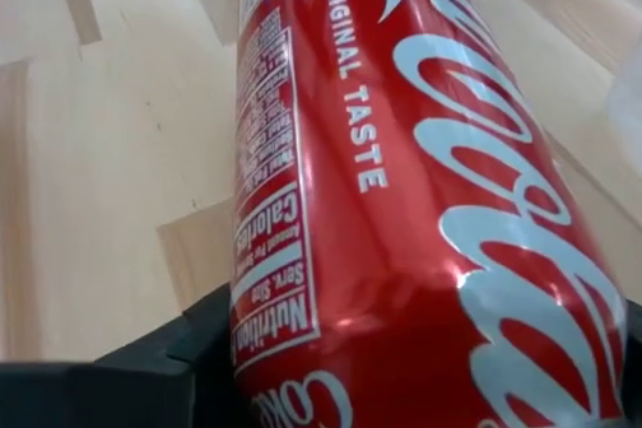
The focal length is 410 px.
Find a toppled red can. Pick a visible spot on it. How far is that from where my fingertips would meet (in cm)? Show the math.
Where the fingertips would meet: at (394, 279), depth ≈ 10.9 cm
Toppled red can: at (429, 306), depth ≈ 5.3 cm
Ahead = object depth - fingertip depth = 5.3 - 10.9 = -5.6 cm
Right of the fingertips ≈ -0.1 cm
Down from the fingertips ≈ -0.6 cm
Distance = √(ahead² + right² + down²) = √((-5.6)² + (-0.1)² + (-0.6)²) = 5.6 cm
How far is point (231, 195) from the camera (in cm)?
13.2
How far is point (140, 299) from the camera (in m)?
0.113
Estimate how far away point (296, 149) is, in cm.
6.9
